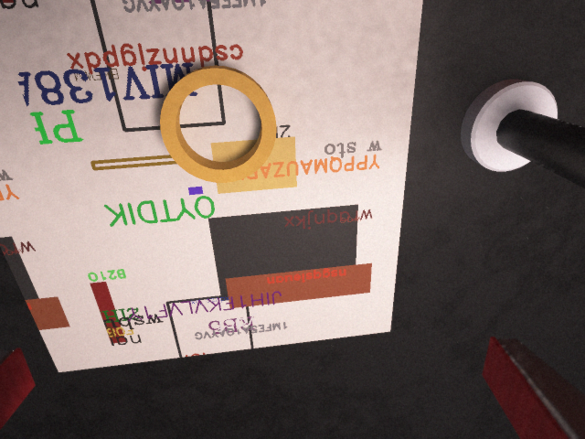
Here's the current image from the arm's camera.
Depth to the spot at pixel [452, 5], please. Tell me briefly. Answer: Estimated at 33.9 cm.
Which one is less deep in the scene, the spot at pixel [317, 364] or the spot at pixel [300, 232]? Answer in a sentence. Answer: The spot at pixel [300, 232] sits closer.
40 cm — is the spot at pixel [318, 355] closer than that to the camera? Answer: Nope.
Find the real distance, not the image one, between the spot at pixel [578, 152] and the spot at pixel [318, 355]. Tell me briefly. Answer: Approximately 37.7 cm.
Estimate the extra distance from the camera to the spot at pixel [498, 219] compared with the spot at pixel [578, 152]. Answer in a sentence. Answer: It's 17.4 cm deeper.
